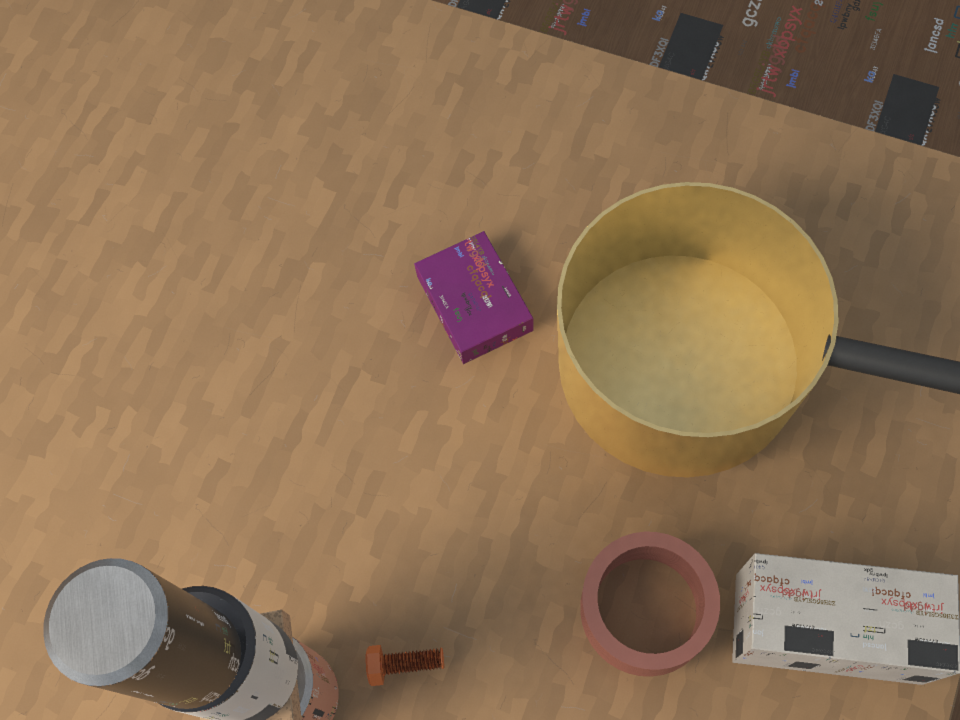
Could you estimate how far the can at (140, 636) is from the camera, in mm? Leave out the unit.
470
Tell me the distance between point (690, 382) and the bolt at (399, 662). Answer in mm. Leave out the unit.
316
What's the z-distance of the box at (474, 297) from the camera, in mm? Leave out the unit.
920
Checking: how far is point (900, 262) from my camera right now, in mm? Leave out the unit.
943
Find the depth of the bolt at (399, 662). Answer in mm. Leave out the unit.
828
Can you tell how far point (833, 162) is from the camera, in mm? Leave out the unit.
980
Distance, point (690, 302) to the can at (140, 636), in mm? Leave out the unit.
584
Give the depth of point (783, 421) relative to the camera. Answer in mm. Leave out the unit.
820
